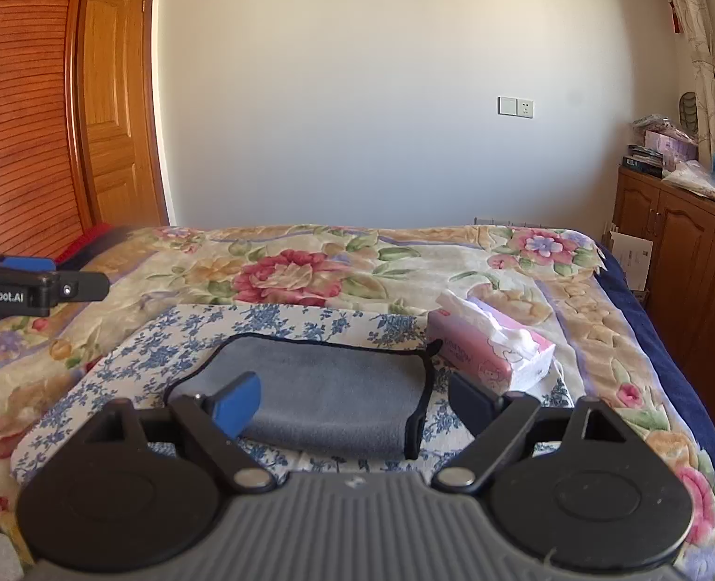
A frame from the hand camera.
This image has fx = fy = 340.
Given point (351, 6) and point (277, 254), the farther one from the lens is point (351, 6).
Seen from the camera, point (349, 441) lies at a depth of 29.3 cm.
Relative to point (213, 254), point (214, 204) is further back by 92.6 cm.
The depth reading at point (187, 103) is 151.9 cm.
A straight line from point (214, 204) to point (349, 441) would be 179.0 cm long.
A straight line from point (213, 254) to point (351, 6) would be 128.9 cm long.
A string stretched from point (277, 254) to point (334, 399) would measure 53.4 cm.
